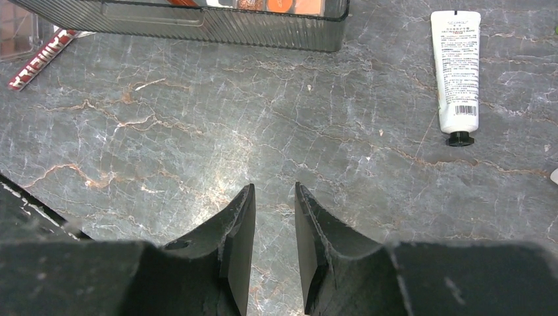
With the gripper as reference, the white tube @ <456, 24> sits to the right.
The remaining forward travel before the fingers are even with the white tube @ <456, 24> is six inches.
